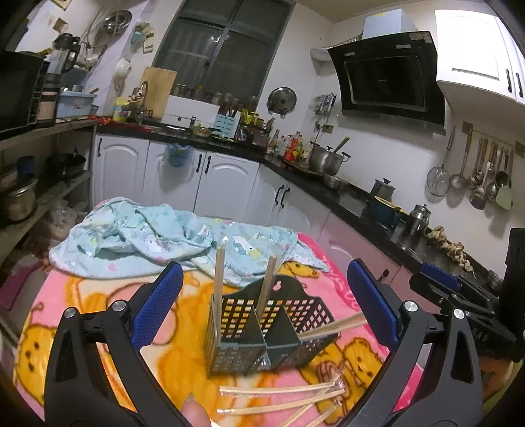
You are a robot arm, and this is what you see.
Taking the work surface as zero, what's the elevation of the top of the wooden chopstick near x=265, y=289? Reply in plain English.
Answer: It reaches 7.4 inches.
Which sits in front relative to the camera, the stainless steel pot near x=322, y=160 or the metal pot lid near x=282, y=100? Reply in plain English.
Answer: That would be the stainless steel pot.
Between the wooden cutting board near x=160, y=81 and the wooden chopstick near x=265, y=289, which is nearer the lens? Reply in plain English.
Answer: The wooden chopstick, it seems.
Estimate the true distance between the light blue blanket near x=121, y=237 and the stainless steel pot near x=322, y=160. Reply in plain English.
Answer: About 45.9 inches, straight-line.
